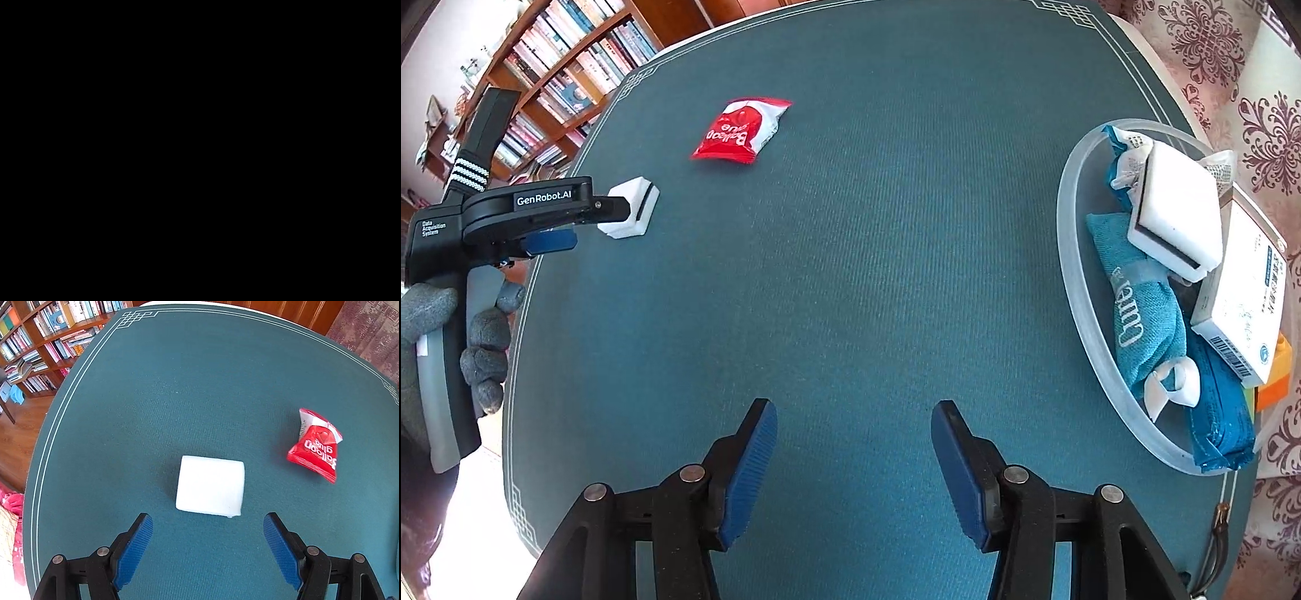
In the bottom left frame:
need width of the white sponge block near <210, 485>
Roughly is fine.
5 cm
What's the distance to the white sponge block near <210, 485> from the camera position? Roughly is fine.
13 cm
